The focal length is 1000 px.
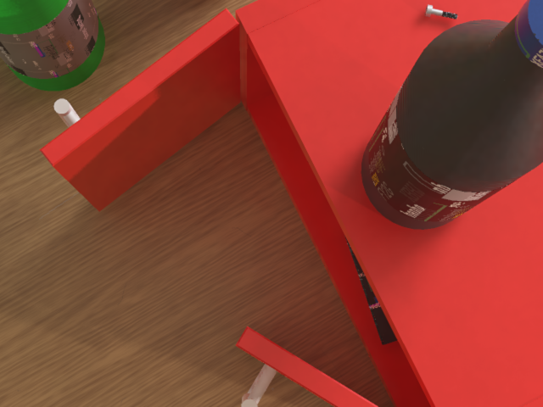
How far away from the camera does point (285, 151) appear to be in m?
0.84

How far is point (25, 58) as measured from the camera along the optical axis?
0.76 meters

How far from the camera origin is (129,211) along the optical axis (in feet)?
2.77

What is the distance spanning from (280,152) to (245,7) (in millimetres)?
204

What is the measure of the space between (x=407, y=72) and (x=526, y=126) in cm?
23.9

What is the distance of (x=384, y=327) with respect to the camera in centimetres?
80.8

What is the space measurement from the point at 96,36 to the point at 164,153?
112 millimetres

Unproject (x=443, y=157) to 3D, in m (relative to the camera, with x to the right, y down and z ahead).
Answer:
(0.078, -0.021, 0.450)

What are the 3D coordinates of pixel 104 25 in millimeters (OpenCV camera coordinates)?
(-145, -156, 869)

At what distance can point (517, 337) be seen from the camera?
0.63 meters

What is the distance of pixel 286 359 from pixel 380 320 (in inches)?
7.98

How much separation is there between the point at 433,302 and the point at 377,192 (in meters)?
0.08

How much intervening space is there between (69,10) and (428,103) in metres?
0.37

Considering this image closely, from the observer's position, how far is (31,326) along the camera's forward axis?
82.9 cm

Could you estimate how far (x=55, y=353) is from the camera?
0.83m

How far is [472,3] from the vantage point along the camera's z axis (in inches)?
25.99

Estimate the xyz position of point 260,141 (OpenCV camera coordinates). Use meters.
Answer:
(-0.010, -0.054, 0.858)

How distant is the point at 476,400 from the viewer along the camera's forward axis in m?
0.62
